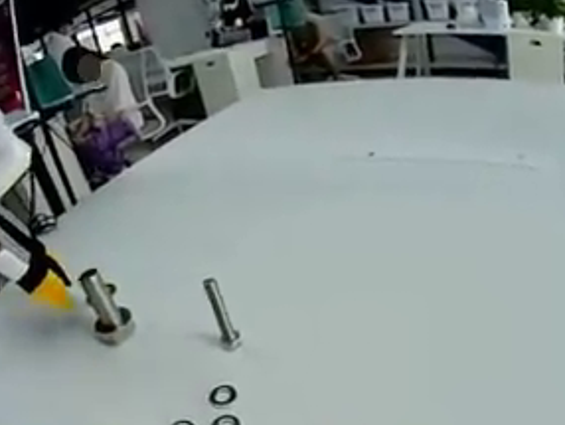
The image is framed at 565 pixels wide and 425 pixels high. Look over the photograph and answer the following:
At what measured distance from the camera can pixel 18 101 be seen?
623 mm

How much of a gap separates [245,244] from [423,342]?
0.227 meters

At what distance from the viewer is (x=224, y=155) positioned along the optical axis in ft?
2.430

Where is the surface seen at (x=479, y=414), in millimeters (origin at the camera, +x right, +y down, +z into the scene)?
(124, 115, 212)

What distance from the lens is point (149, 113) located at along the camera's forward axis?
2852mm

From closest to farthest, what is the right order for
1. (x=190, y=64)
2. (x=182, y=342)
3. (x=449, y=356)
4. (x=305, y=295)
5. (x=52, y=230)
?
(x=449, y=356) < (x=182, y=342) < (x=305, y=295) < (x=52, y=230) < (x=190, y=64)

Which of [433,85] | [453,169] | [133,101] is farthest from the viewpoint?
[133,101]

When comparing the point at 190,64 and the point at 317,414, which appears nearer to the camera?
the point at 317,414

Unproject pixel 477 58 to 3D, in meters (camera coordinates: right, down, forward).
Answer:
(2.408, -1.945, 4.491)

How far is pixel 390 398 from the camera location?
239 millimetres

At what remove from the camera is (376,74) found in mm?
4864

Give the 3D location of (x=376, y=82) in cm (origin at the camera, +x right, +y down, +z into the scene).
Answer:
(25.9, -35.7, 108.1)

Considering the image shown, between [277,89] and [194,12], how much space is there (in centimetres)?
524.6

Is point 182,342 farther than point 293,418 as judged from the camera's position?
Yes

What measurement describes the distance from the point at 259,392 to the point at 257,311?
0.087 metres

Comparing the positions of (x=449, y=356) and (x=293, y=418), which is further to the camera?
(x=449, y=356)

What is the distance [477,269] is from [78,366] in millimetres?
358

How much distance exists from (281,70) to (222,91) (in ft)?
2.547

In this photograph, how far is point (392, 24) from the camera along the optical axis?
4.765 m

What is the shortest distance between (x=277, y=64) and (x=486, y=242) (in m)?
3.934

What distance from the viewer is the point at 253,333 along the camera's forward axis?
0.317m

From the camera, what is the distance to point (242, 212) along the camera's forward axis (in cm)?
51.5

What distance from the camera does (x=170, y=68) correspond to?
375.7 cm
